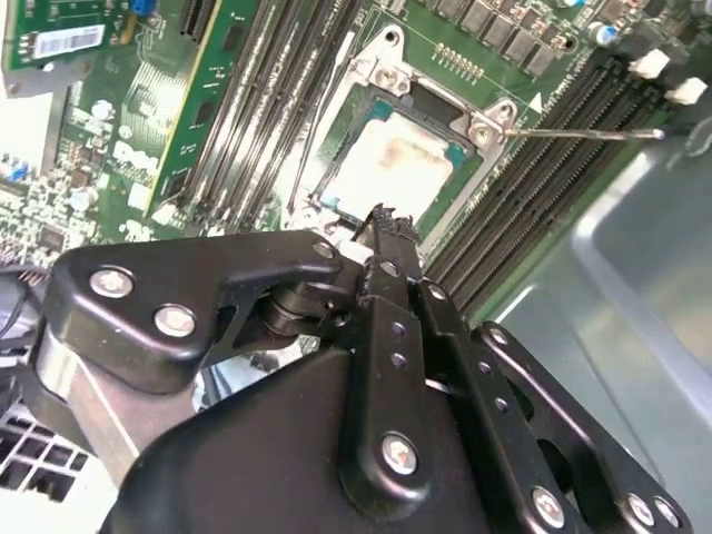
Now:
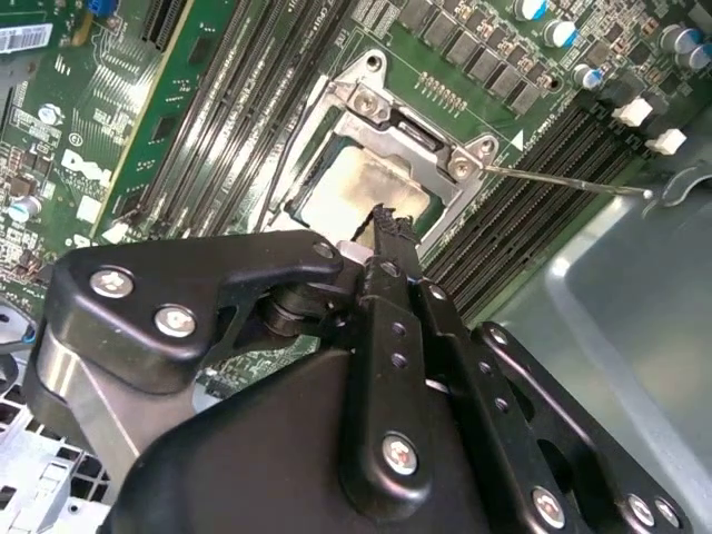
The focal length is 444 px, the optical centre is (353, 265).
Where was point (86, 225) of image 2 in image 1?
[137, 211]
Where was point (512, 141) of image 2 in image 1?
[530, 105]
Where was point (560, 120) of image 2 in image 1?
[577, 80]
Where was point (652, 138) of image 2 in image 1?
[671, 89]
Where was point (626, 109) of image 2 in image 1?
[643, 61]
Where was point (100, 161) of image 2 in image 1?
[147, 150]
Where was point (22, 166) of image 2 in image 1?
[80, 159]
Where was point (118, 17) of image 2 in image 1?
[157, 16]
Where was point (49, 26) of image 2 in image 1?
[102, 26]
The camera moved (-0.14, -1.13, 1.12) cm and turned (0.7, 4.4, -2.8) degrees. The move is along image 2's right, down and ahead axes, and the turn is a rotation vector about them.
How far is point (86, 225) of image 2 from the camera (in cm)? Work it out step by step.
Same point in image 1: (137, 211)
Lens distortion: small
Without the rotation = (137, 211) rotated by (-0.7, -4.4, 2.8) degrees = (96, 203)
Disparity in y = 203 − 225 = -22 px
Pixels from centre = 203 − 265 = -62 px
Depth = (focal length × move down − pixels from centre × move ahead) ÷ disparity = (444 × (-1.13) − (-62) × 1.12) ÷ (-22) = (-501.72 − (-69.44)) ÷ (-22) = -432.28 ÷ (-22) = 19.6 cm
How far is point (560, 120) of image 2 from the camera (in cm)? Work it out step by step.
Same point in image 1: (577, 80)
Lens distortion: small
Without the rotation = (577, 80) rotated by (-0.7, -4.4, 2.8) degrees = (543, 103)
Disparity in x = 543 − 560 = -17 px
Pixels from centre = 543 − 353 = 190 px
Depth = (focal length × move right − pixels from centre × move ahead) ÷ disparity = (444 × (-0.14) − 190 × 1.12) ÷ (-17) = (-62.16 − 212.8) ÷ (-17) = -274.96 ÷ (-17) = 16.2 cm
